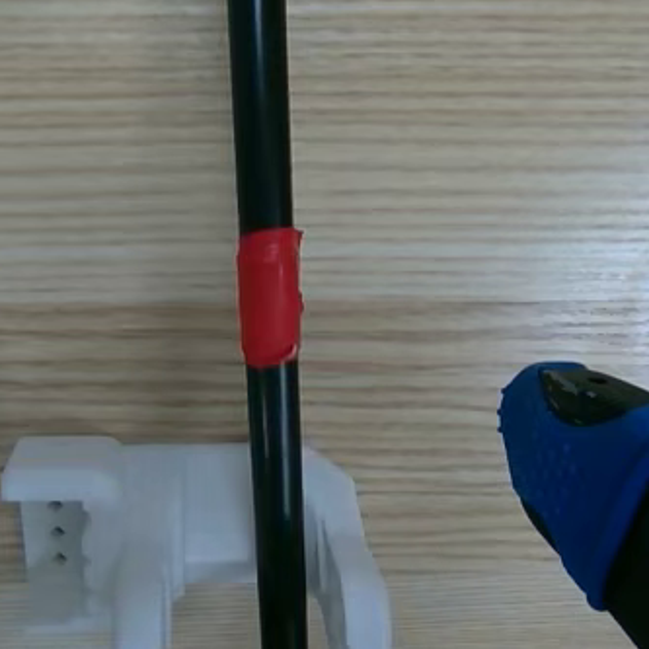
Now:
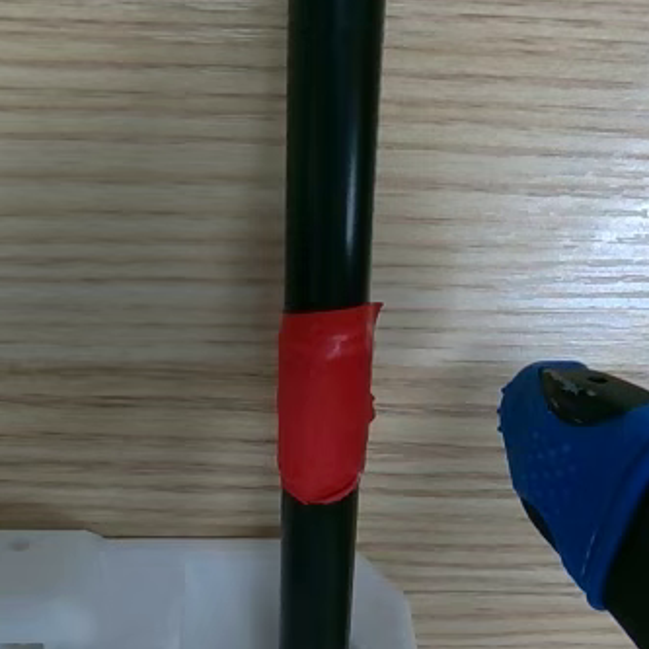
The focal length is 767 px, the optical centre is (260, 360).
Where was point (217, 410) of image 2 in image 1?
[205, 339]
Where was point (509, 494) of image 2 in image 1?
[429, 405]
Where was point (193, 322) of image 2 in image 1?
[185, 271]
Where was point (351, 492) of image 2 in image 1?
[292, 359]
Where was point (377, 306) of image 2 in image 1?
[299, 233]
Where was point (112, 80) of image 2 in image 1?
[126, 106]
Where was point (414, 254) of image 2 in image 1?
[335, 217]
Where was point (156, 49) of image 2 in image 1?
[154, 85]
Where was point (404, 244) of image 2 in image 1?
[328, 210]
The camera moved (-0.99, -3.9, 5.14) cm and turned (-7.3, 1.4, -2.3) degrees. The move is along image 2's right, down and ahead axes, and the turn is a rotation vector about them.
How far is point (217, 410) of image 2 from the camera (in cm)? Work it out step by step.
Match in image 1: (205, 339)
Lens distortion: small
Corrected for the turn = (205, 339) rotated by (7.3, -1.4, 2.3) degrees = (188, 238)
Disparity in y = 238 − 410 = -172 px
Pixels from centre = 238 − 360 = -122 px
Depth = (focal length × move down − pixels from centre × move ahead) / disparity = (767 × (-3.9) − (-122) × 5.14) / (-172) = (-2991.3 − (-627.08)) / (-172) = -2364.22 / (-172) = 13.7 cm
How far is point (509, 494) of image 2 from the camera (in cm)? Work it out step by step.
Match in image 1: (429, 405)
Lens distortion: small
Corrected for the turn = (429, 405) rotated by (7.3, -1.4, 2.3) degrees = (409, 314)
Disparity in y = 314 − 494 = -180 px
Pixels from centre = 314 − 360 = -46 px
Depth = (focal length × move down − pixels from centre × move ahead) / disparity = (767 × (-3.9) − (-46) × 5.14) / (-180) = (-2991.3 − (-236.44)) / (-180) = -2754.86 / (-180) = 15.3 cm
